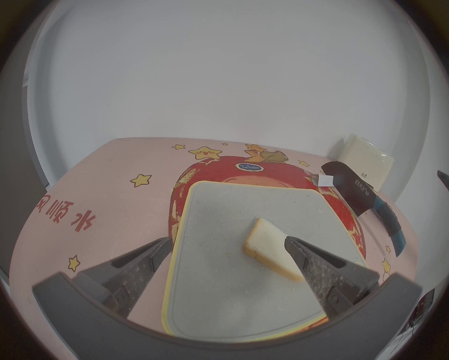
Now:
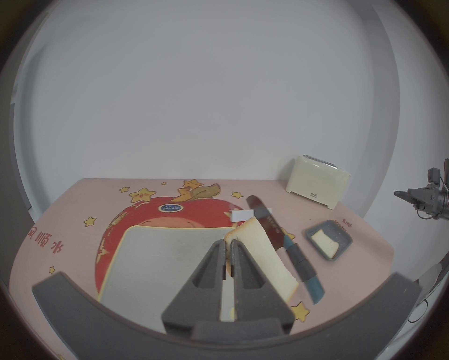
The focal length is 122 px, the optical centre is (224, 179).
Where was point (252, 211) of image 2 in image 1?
[332, 177]
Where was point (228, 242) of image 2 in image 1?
moved
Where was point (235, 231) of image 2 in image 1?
moved
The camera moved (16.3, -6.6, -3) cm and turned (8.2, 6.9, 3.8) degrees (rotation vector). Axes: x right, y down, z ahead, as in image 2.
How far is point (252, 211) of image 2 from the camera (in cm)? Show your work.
In image 1: (332, 177)
Lens distortion: too large to triangulate
Depth ≈ 29.2 cm
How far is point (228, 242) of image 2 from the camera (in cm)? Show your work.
In image 1: it moved, so can't triangulate
Depth ≈ 8.5 cm
